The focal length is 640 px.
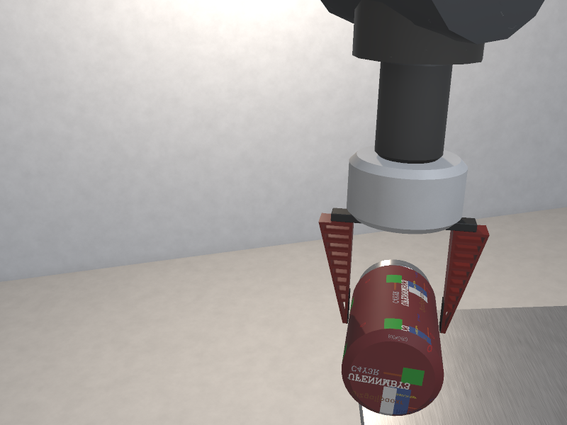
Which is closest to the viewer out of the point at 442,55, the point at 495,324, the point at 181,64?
the point at 442,55

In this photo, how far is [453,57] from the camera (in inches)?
15.06

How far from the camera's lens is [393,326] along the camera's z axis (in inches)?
16.76

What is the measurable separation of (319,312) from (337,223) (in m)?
2.188

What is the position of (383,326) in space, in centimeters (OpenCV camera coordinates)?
(6.7, 7.7, 42.7)

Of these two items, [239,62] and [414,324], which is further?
[239,62]

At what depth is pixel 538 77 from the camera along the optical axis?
3.043 meters

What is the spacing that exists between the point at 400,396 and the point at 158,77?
2492 millimetres

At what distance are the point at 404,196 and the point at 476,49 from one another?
10.1 centimetres

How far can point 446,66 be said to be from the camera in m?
0.406

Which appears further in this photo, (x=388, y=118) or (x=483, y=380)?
(x=483, y=380)

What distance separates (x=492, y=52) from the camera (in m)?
2.952

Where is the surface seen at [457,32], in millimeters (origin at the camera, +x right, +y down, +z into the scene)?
(97, -100, 356)

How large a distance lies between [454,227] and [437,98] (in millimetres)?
94

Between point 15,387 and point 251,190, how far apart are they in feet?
4.323

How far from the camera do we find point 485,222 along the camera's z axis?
10.714 feet

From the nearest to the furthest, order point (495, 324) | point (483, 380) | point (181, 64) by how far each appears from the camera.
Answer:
point (483, 380)
point (495, 324)
point (181, 64)

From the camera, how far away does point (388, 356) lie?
424 mm

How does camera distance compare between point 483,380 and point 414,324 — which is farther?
point 483,380

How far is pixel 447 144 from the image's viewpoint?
3.103m

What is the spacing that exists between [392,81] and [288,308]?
228.6 cm

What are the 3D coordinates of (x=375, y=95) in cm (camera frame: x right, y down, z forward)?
(42.3, -53.8, 294.1)

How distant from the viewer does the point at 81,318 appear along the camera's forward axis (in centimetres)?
266.9
